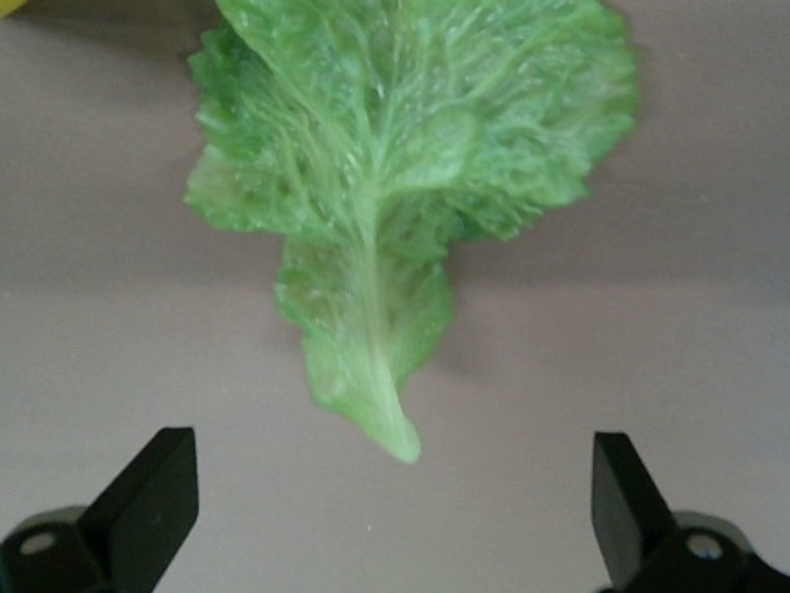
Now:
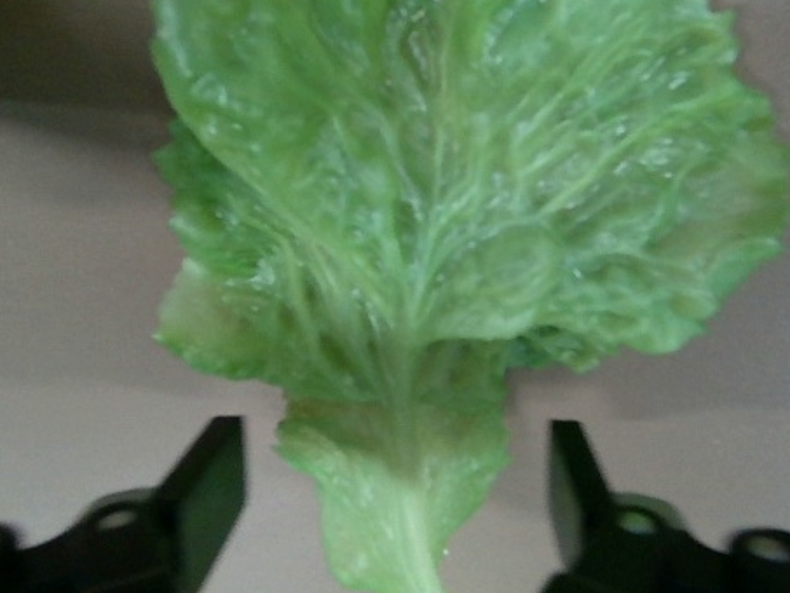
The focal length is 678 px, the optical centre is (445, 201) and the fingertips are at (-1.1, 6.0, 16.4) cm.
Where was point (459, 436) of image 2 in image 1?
[412, 290]
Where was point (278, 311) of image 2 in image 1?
[276, 183]
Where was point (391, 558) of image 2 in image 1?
[362, 380]
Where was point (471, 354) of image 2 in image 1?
[422, 221]
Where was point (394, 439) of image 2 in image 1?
[363, 279]
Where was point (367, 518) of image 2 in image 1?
[342, 349]
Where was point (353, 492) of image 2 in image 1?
[331, 329]
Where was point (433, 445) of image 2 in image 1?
[392, 292]
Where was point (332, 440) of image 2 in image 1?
[315, 284]
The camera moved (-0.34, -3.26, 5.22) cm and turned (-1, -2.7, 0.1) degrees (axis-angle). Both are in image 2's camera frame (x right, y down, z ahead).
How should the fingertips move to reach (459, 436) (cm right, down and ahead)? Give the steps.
Match in image 1: (412, 290)
Lens distortion: small
Corrected for the turn = (412, 290) rotated by (1, 2.7, -0.1) degrees = (444, 278)
Parallax in y = 278 - 436 = -158 px
Pixels from centre = 278 - 201 = 77 px
Depth = (focal length * move down - pixels from centre * move ahead) / parallax = (678 * (-3.26) - 77 * 5.22) / (-158) = (-2210.28 - 401.94) / (-158) = -2612.22 / (-158) = 16.5 cm
Right of the camera = (x - centre x) * depth / focal length = (459 - 445) * 16.5 / 678 = 0.3 cm
Down from the camera = (y - centre y) * depth / focal length = (436 - 201) * 16.5 / 678 = 5.7 cm
Offset = (right, down, depth) - fingertips = (0.3, 5.7, 16.5) - (-1.1, 6.0, 16.4) = (1.4, -0.3, 0.1) cm
If I closed now, would that point be between the fingertips? yes
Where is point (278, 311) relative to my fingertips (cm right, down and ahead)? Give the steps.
Match in image 1: (276, 183)
Lens distortion: small
Corrected for the turn = (276, 183) rotated by (1, 2.7, -0.1) degrees = (309, 172)
Parallax in y = 172 - 311 = -139 px
Pixels from centre = 172 - 201 = -29 px
Depth = (focal length * move down - pixels from centre * move ahead) / parallax = (678 * (-3.26) - (-29) * 5.22) / (-139) = (-2210.28 - (-151.38)) / (-139) = -2058.9 / (-139) = 14.8 cm
Right of the camera = (x - centre x) * depth / focal length = (278 - 445) * 14.8 / 678 = -3.6 cm
Down from the camera = (y - centre y) * depth / focal length = (311 - 201) * 14.8 / 678 = 2.4 cm
Offset = (right, down, depth) - fingertips = (-3.6, 2.4, 14.8) - (-1.1, 6.0, 16.4) = (-2.5, -3.6, -1.6) cm
If I closed now, would that point be between the fingertips? no
